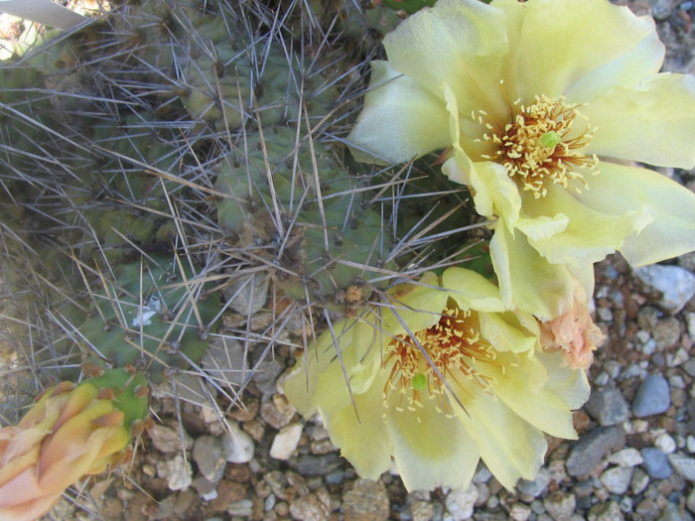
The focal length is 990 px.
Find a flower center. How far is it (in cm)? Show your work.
Pixel: (442, 363)
Edges: (384, 399), (479, 330)
Size in the image = √((479 - 384)² + (399 - 330)²) = 117 px
Physical size ≈ 2.8 cm
Distance from the camera = focal length × physical size / size in the image = 990 × 2.8 / 117 = 23.7 cm
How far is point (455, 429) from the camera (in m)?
0.240
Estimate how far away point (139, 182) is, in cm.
25.4
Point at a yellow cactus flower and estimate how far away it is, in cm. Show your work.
Pixel: (440, 384)
Edges: (288, 378), (586, 396)
Size in the image = √((586 - 288)² + (396 - 378)²) = 299 px
Physical size ≈ 7.1 cm
Distance from the camera = focal length × physical size / size in the image = 990 × 7.1 / 299 = 23.5 cm
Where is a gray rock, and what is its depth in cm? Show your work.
Pixel: (594, 450)
Edges: (567, 470), (622, 429)
Size in the image = √((622 - 567)² + (470 - 429)²) = 69 px
Physical size ≈ 2.1 cm
Distance from the camera = focal length × physical size / size in the image = 990 × 2.1 / 69 = 30.1 cm
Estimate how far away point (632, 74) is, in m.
0.224
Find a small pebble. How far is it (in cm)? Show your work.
Pixel: (652, 397)
Edges: (638, 417), (664, 378)
Size in the image = √((664 - 638)² + (417 - 378)²) = 47 px
Physical size ≈ 1.4 cm
Distance from the camera = focal length × physical size / size in the image = 990 × 1.4 / 47 = 29.5 cm
